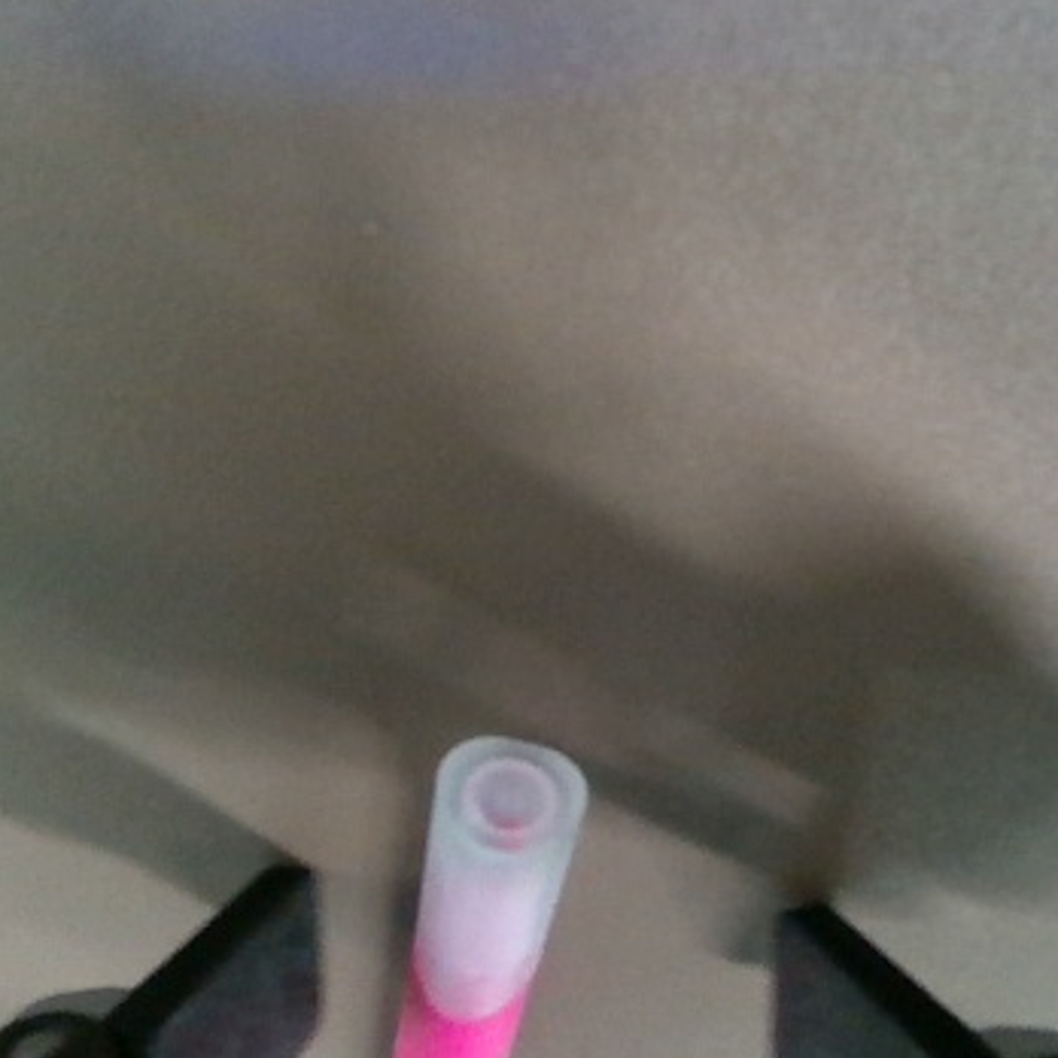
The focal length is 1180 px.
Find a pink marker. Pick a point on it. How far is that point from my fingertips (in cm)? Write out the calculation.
Where the fingertips would meet: pixel (554, 960), depth ~ 16.4 cm
Pink marker: pixel (466, 1019), depth ~ 14.2 cm
Forward = object depth - fingertip depth = 14.2 - 16.4 = -2.2 cm
Right of the fingertips ~ -0.9 cm
Down from the fingertips ~ -0.1 cm
Straight-line distance = sqrt(forward**2 + right**2 + down**2) = sqrt((-2.2)**2 + (-0.9)**2 + (-0.1)**2) = 2.4 cm
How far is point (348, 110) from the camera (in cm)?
7.9
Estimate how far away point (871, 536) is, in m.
0.099
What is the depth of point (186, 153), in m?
0.082
